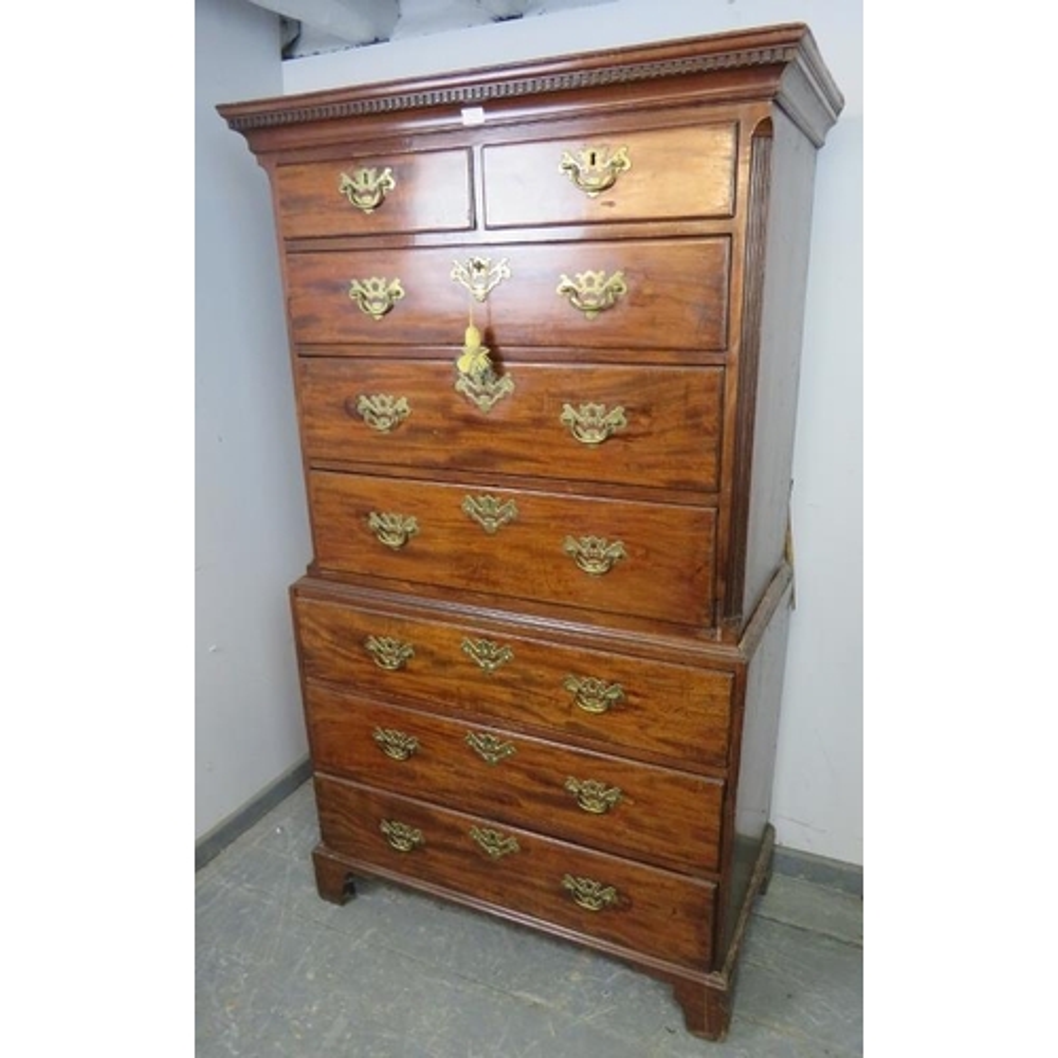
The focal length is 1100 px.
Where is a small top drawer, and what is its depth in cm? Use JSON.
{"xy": [612, 178], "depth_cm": 190.2}
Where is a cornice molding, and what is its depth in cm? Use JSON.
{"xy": [557, 77], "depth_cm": 185.6}
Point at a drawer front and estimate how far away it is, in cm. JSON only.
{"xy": [523, 297], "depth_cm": 202.9}
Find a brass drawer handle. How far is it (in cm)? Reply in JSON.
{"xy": [595, 168], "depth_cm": 190.4}
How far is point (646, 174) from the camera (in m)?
1.884
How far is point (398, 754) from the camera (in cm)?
245.3
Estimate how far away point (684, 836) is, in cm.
217.2
